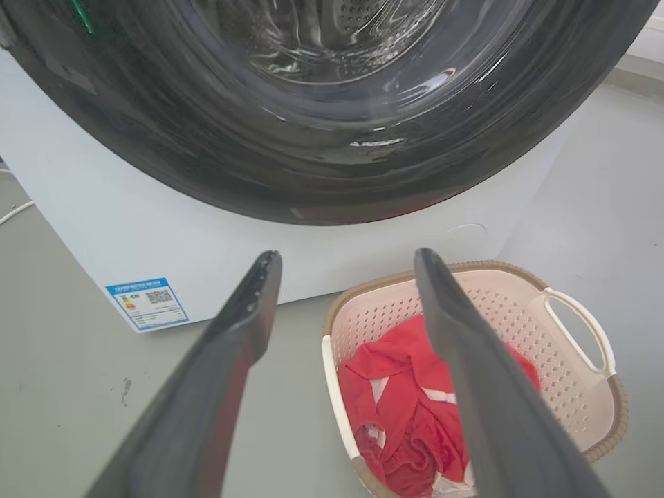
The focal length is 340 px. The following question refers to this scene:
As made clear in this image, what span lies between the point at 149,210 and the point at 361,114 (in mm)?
242

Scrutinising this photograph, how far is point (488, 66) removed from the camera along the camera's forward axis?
30.4cm

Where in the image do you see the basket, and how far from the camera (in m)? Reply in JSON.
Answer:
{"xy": [537, 325], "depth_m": 0.439}

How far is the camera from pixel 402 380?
450mm

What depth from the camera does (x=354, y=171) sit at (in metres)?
0.349

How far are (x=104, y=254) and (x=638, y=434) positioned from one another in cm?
74.4

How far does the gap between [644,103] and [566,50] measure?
54.30 inches

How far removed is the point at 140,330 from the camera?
0.520m

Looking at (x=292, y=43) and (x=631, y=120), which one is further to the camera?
(x=631, y=120)

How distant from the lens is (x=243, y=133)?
30.0cm

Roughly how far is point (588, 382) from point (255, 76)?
48.1 centimetres

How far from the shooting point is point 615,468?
416 millimetres

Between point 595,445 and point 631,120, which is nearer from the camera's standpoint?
point 595,445

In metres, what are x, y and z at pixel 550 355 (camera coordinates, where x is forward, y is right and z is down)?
(0.422, 0.284, 0.139)

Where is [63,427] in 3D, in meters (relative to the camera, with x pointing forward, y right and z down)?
(0.468, -0.360, 0.240)

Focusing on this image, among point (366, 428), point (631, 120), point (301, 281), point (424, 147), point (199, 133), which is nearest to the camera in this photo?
point (199, 133)

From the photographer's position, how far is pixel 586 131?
1009mm

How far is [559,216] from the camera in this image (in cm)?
74.6
